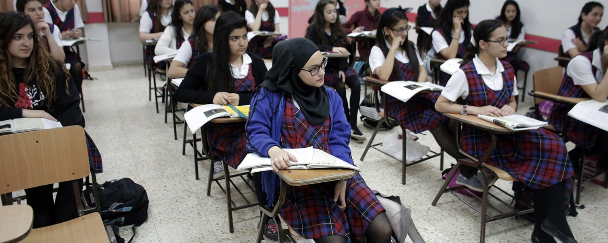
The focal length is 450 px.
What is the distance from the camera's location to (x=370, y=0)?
17.9 feet

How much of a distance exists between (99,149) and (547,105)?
347cm

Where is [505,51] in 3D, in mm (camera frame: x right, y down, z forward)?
(1096, -381, 2451)

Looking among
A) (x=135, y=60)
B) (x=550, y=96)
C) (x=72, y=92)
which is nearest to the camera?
(x=72, y=92)

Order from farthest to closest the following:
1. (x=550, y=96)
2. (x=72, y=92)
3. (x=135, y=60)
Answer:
(x=135, y=60)
(x=550, y=96)
(x=72, y=92)

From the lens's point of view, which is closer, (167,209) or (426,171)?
(167,209)

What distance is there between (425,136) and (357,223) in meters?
2.39

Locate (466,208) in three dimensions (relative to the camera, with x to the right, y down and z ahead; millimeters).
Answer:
(983, 528, 2721)

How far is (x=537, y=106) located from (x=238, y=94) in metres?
2.03

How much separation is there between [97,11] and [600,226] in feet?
20.7

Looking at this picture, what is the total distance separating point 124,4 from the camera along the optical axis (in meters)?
6.29

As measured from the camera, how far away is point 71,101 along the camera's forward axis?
2.23m

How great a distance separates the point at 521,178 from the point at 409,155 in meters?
1.07

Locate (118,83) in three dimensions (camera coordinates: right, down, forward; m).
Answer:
(-2.40, -0.49, 5.82)

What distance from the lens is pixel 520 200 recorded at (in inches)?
102

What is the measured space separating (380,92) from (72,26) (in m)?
3.84

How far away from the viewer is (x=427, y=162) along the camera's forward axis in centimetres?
341

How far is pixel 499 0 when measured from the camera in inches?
217

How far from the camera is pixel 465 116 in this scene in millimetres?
2340

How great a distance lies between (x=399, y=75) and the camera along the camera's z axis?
330cm

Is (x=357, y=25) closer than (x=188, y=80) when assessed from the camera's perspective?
No

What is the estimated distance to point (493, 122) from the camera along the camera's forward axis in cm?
221

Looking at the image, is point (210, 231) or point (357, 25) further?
point (357, 25)
